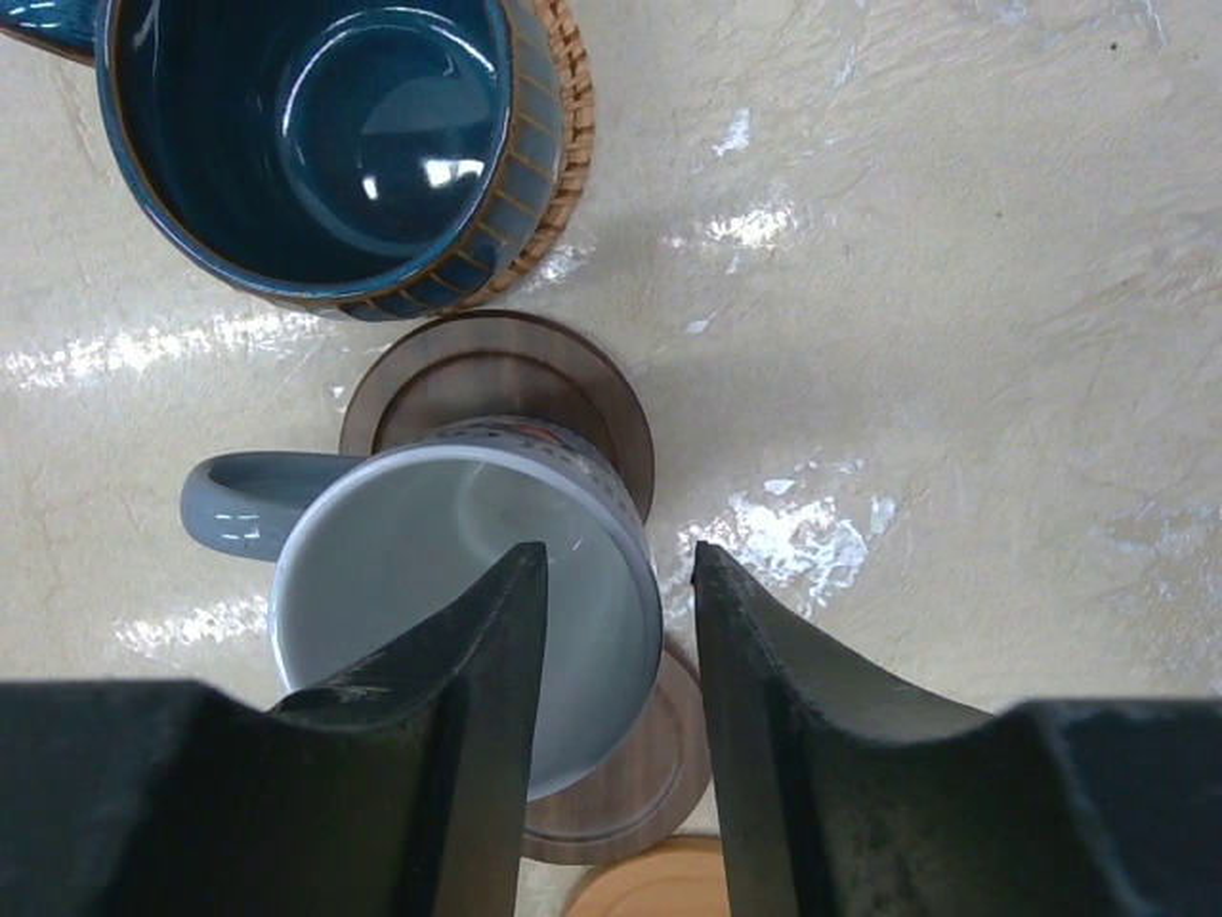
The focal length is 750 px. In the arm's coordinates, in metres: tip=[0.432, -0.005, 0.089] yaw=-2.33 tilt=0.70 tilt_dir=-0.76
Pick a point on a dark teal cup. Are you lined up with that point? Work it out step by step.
Dark teal cup: at (316, 134)
Where the gripper would land if lowered vertically: (619, 560)
Offset right in the image ≈ -0.076 m
Offset up in the image ≈ 0.093 m
Image right, in the arm's axes = (cos(yaw), sin(yaw)) = (cos(-2.33), sin(-2.33)) = (-0.688, -0.725)
Image up, in the arm's axes = (-sin(yaw), cos(yaw)) = (0.725, -0.688)
Move = offset right × image right + offset up × image up = -0.076 × (-0.688, -0.725) + 0.093 × (0.725, -0.688) = (0.120, -0.009) m
New position = tip + move = (0.432, -0.005) + (0.120, -0.009) = (0.552, -0.014) m
Length of the move = √(0.120² + (-0.009)²) = 0.120 m
Lined up (within 0.02 m)? 0.120 ≥ 0.02, so no
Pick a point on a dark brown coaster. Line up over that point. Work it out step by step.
Dark brown coaster: at (501, 383)
Where the gripper would land if lowered vertically: (619, 560)
Offset right in the image ≈ -0.033 m
Offset up in the image ≈ 0.031 m
Image right, in the arm's axes = (cos(yaw), sin(yaw)) = (cos(-2.33), sin(-2.33)) = (-0.688, -0.725)
Image up, in the arm's axes = (-sin(yaw), cos(yaw)) = (0.725, -0.688)
Move = offset right × image right + offset up × image up = -0.033 × (-0.688, -0.725) + 0.031 × (0.725, -0.688) = (0.045, 0.003) m
New position = tip + move = (0.432, -0.005) + (0.045, 0.003) = (0.477, -0.002) m
Length of the move = √(0.045² + 0.003²) = 0.045 m
Lined up to begin with (within 0.02 m)? 0.045 ≥ 0.02, so no
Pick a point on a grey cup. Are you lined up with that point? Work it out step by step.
Grey cup: at (405, 551)
Where the gripper would land if lowered vertically: (619, 560)
Offset right in the image ≈ -0.050 m
Offset up in the image ≈ -0.006 m
Image right, in the arm's axes = (cos(yaw), sin(yaw)) = (cos(-2.33), sin(-2.33)) = (-0.688, -0.725)
Image up, in the arm's axes = (-sin(yaw), cos(yaw)) = (0.725, -0.688)
Move = offset right × image right + offset up × image up = -0.050 × (-0.688, -0.725) + (-0.006) × (0.725, -0.688) = (0.030, 0.040) m
New position = tip + move = (0.432, -0.005) + (0.030, 0.040) = (0.462, 0.035) m
Length of the move = √(0.030² + 0.040²) = 0.050 m
Lined up (within 0.02 m)? 0.050 ≥ 0.02, so no
